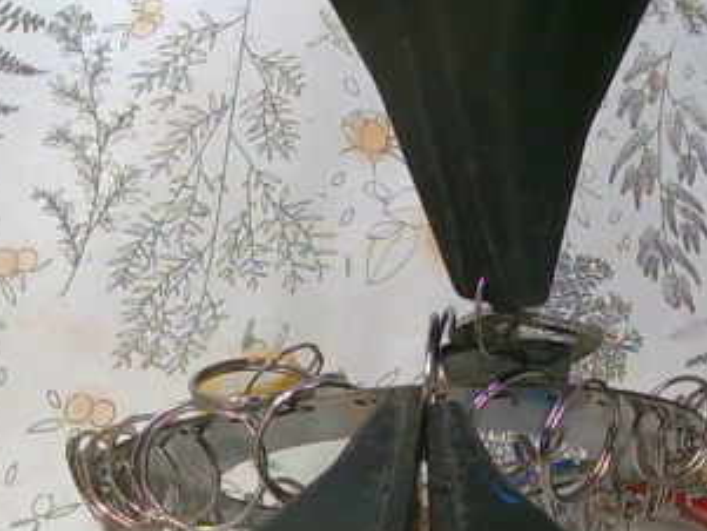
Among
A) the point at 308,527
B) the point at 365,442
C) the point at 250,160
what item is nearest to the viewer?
the point at 308,527

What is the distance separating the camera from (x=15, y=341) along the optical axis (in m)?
0.312

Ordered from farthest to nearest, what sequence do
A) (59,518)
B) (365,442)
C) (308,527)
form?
(59,518), (365,442), (308,527)

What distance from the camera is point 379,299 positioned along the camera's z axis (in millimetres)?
310

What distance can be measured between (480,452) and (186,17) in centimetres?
28.8

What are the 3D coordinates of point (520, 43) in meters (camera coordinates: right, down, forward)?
(0.020, -0.027, 0.111)

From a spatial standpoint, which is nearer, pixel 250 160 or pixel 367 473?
pixel 367 473

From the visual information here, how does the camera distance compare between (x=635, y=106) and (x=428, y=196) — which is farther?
(x=635, y=106)

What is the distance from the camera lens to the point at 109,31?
36.3 cm

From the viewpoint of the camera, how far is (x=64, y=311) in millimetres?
315

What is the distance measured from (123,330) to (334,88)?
0.383 ft

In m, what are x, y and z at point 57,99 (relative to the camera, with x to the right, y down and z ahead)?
(-0.108, -0.061, 0.351)

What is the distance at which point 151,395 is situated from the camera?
11.85 inches

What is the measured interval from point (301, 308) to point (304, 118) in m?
0.075

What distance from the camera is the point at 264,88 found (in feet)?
1.143

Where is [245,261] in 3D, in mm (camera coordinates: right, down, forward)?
(-36, -1, 319)

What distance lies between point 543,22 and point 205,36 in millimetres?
265

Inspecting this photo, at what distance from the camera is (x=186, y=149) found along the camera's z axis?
0.339 m

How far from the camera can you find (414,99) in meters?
0.120

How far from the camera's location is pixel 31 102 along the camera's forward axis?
1.154 feet

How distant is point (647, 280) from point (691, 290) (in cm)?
1.5

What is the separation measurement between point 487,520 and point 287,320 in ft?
0.726
